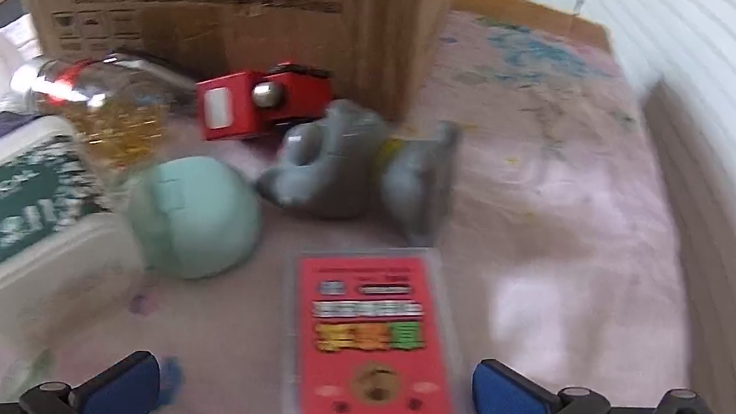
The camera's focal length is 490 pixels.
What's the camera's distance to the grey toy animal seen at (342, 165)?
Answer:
Depth: 175 millimetres.
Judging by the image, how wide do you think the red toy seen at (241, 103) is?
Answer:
I'd estimate 26 millimetres.
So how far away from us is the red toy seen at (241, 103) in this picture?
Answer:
Close to 199 millimetres.
